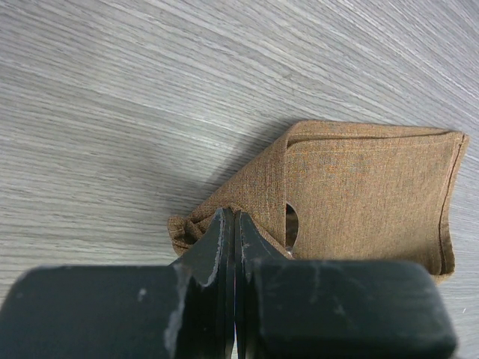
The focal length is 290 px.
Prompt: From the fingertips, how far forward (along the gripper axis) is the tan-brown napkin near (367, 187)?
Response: 0.062 m

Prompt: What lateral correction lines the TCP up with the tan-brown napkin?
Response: 0.104 m to the right

